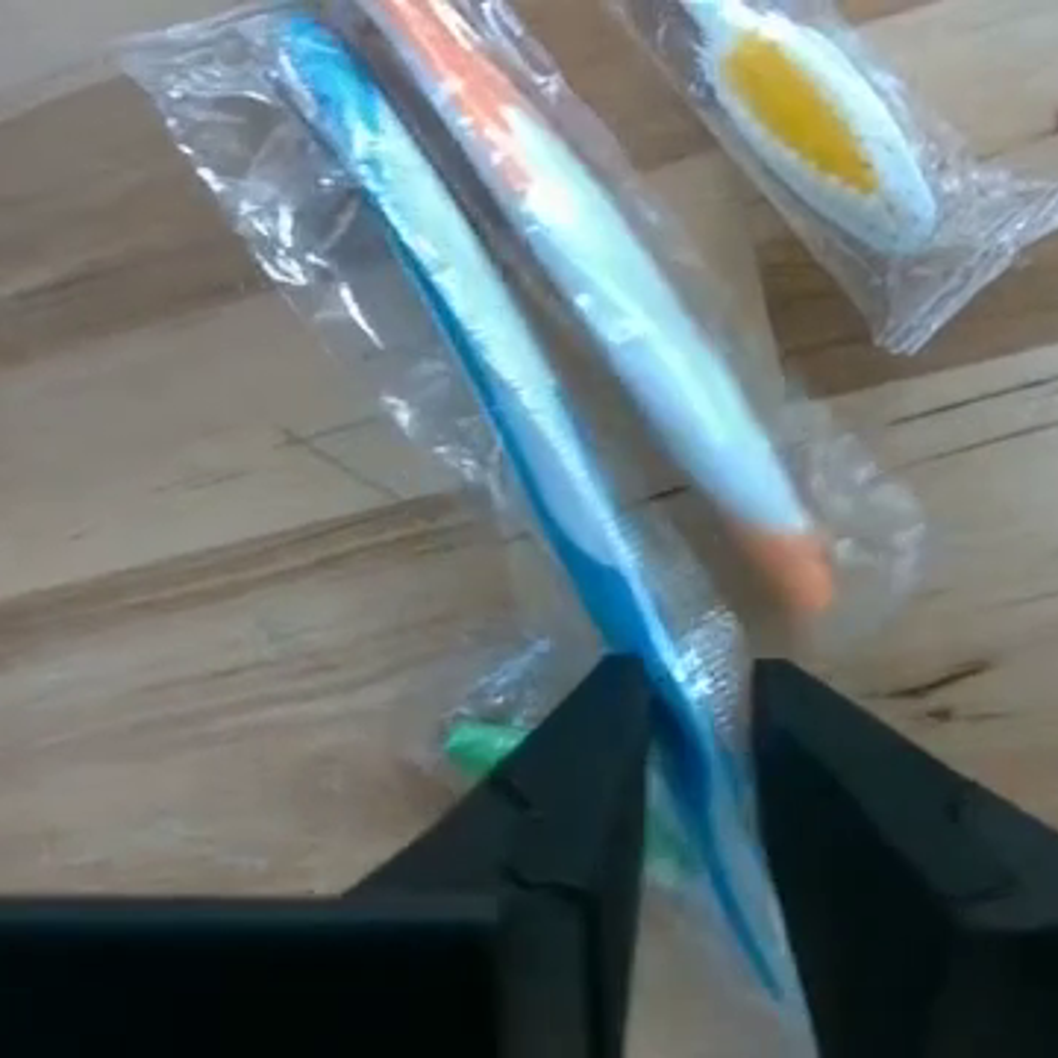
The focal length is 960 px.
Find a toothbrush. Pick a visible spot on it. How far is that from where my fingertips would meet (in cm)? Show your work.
Where the fingertips would meet: at (690, 703), depth ≈ 11.0 cm
Toothbrush: at (671, 368), depth ≈ 10.6 cm
Ahead = object depth − fingertip depth = 10.6 − 11.0 = -0.4 cm
Right of the fingertips ≈ -0.2 cm
Down from the fingertips ≈ -3.8 cm
Straight-line distance = √(ahead² + right² + down²) = √((-0.4)² + (-0.2)² + (-3.8)²) = 3.8 cm
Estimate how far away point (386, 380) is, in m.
0.125
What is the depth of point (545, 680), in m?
0.124
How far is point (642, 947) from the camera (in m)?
0.123
